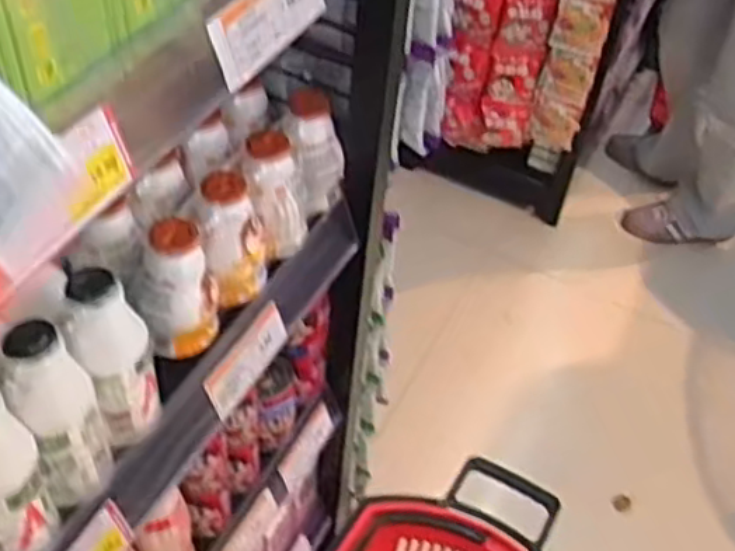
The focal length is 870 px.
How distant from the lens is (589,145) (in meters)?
2.306

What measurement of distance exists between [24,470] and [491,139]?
1.577 meters

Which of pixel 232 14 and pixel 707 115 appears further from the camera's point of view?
pixel 707 115

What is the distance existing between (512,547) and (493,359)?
1.140m

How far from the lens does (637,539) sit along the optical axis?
1552 millimetres

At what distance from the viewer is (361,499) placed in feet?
4.071

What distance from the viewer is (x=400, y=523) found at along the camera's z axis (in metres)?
1.213

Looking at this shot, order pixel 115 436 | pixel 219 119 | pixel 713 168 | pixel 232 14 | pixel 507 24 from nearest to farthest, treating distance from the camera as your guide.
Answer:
pixel 232 14
pixel 115 436
pixel 219 119
pixel 507 24
pixel 713 168

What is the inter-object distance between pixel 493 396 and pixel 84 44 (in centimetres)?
202.3

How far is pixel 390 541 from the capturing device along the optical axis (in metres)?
1.233

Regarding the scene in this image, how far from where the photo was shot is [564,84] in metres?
1.764

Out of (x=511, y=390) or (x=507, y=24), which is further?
(x=511, y=390)

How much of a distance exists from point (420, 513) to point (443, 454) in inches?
44.45

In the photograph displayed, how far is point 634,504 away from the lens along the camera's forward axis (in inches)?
61.83

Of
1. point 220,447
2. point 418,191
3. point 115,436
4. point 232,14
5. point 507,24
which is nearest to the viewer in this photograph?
point 232,14

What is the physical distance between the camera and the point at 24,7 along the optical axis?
1.107 ft

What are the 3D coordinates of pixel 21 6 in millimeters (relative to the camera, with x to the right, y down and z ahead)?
(-133, -103, 336)

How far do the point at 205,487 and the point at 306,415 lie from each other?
0.176 m

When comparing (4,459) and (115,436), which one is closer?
(4,459)

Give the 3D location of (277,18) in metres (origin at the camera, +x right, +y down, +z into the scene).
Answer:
(-0.050, -0.143, 0.487)

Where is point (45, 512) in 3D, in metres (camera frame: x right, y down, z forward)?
(-0.188, 0.138, 0.509)

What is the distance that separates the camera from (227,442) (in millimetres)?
783

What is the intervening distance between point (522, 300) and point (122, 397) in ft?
5.737
